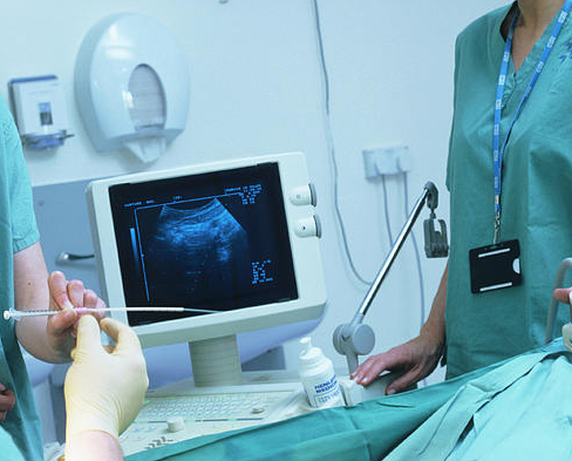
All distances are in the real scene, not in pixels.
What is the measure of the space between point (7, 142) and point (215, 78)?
1.63 m

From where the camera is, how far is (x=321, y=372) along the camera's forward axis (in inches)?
64.3

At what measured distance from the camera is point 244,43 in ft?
10.5

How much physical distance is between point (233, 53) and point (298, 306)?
149cm

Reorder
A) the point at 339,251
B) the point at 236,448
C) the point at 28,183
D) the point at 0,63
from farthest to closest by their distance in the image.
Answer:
the point at 339,251
the point at 0,63
the point at 28,183
the point at 236,448

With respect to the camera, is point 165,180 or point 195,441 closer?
point 195,441

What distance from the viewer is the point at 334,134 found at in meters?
3.34

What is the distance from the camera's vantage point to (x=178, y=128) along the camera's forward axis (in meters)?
2.99

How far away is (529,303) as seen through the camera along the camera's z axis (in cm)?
166

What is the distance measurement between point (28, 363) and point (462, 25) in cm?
198

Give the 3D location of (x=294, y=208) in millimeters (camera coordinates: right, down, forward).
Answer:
(15, -40, 1852)

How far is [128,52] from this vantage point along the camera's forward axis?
9.40 ft

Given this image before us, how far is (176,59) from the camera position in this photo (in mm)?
2962

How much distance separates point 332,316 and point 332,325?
0.03 meters

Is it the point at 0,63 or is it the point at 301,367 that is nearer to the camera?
the point at 301,367

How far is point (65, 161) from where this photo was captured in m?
2.90

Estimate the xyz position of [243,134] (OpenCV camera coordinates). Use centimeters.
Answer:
(-13, -30, 319)

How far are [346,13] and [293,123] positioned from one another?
16.4 inches

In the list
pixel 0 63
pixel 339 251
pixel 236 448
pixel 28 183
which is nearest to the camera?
pixel 236 448

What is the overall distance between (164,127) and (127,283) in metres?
1.20

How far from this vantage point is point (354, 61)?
3.38 metres

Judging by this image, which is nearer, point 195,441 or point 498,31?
point 195,441

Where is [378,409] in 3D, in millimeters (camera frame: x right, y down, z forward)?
(116, 228, 1341)
